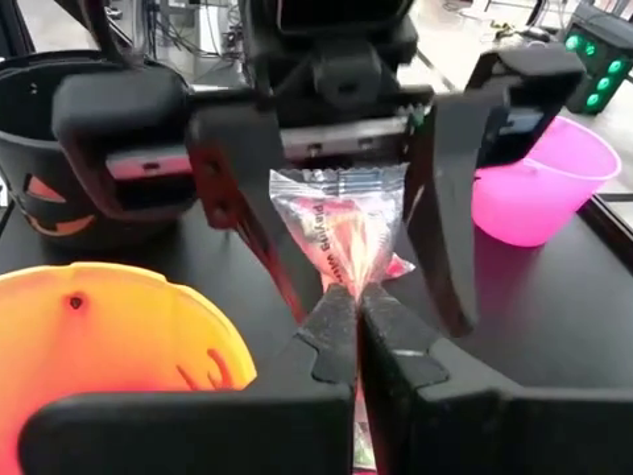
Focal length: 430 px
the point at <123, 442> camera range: 3.4 centimeters
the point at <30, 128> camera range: 39.7 centimeters
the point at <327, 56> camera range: 14.6 centimeters
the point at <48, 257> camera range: 38.7 centimeters
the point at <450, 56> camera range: 338.9 centimeters
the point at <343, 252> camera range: 11.3 centimeters
